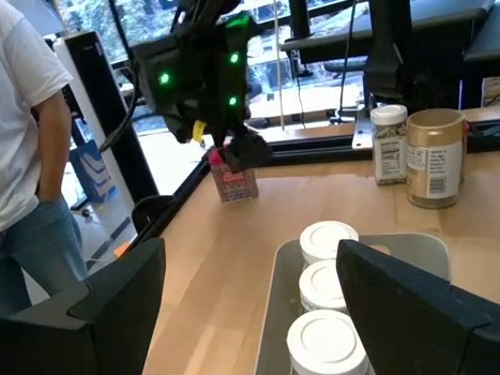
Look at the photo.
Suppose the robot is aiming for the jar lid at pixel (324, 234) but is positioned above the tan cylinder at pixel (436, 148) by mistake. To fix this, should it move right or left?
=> left
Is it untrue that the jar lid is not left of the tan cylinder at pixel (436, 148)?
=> yes
